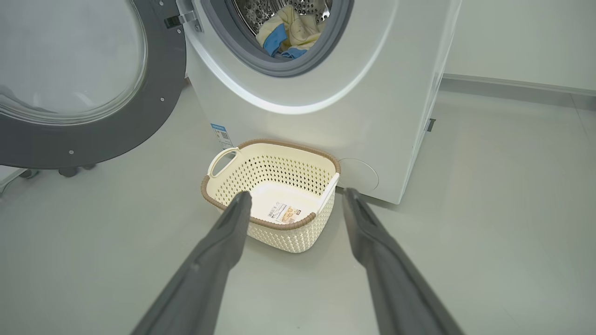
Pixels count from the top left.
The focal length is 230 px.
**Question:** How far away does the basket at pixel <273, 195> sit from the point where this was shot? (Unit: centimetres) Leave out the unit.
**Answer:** 68.6

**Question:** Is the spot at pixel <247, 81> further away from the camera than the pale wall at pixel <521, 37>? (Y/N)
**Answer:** N

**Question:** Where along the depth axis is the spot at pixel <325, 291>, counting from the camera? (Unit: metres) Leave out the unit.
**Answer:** 0.481

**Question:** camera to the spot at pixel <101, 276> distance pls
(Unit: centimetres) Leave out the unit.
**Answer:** 57.2

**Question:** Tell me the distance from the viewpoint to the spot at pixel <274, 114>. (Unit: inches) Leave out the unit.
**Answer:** 22.2

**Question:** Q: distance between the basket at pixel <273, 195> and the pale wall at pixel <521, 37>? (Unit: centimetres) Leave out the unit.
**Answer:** 98.5

